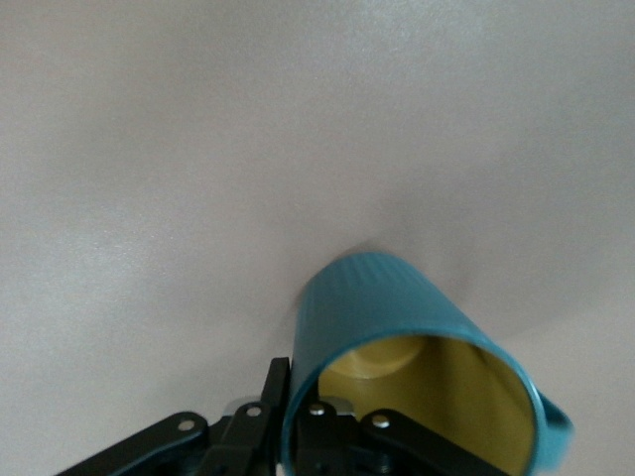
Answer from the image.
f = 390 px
**What distance separates point (x=320, y=201) from the camera? [mm]**
204 mm.

**Locate the teal cup and estimate the distance from the camera (mm). Not visible? Then just say "none".**
(x=417, y=346), 204 mm

**From where this photo was taken, how far away is point (x=450, y=331)? [mm]**
121 mm.

